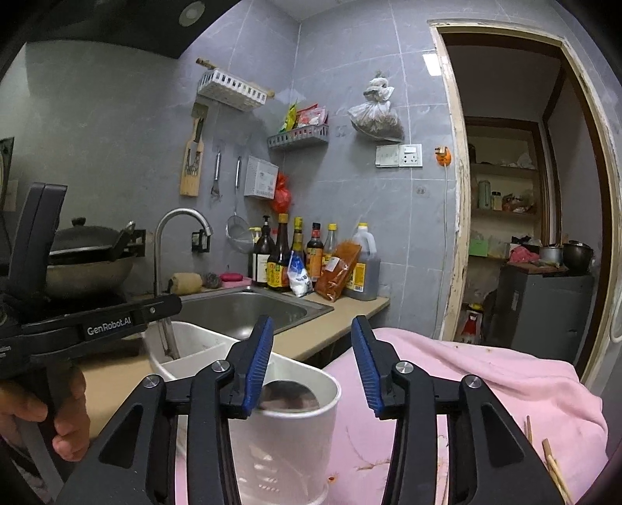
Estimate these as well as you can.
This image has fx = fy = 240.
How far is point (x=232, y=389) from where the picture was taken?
Roughly 66 millimetres.
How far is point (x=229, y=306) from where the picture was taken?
Roughly 754 millimetres.
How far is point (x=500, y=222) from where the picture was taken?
Roughly 1490 millimetres.
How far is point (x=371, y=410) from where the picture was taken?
Roughly 246 millimetres.
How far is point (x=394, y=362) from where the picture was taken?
Roughly 79 millimetres.
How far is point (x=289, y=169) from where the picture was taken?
Roughly 1036 millimetres.
